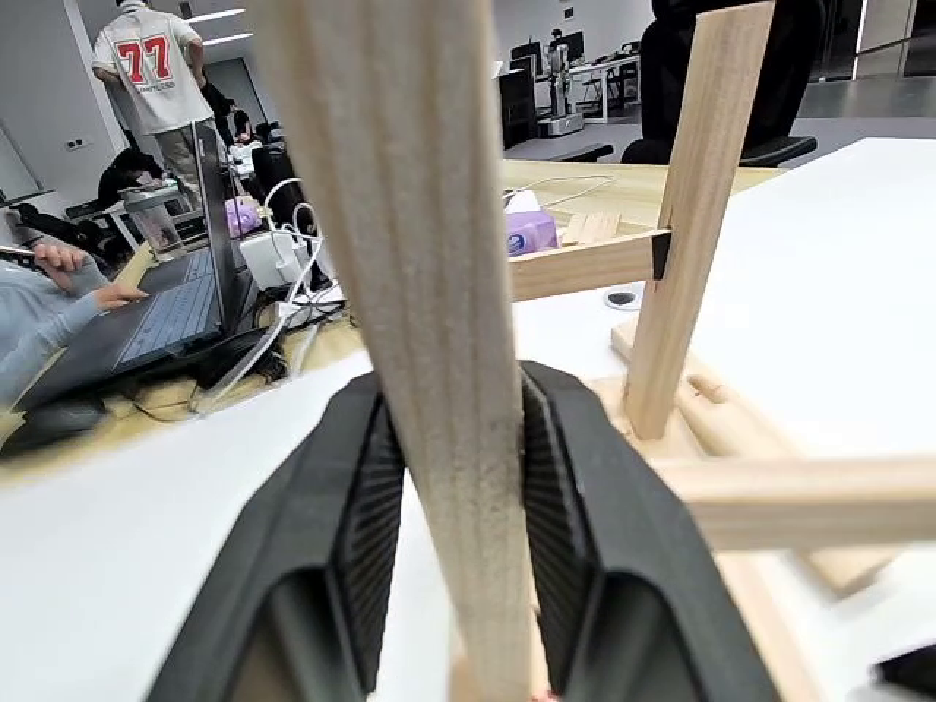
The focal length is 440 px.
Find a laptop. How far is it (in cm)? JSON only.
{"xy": [193, 313], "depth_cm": 54.5}
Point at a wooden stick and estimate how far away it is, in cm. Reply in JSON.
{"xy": [729, 43], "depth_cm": 16.5}
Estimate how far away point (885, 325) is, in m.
0.322
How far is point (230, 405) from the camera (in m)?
0.414
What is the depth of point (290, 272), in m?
0.621
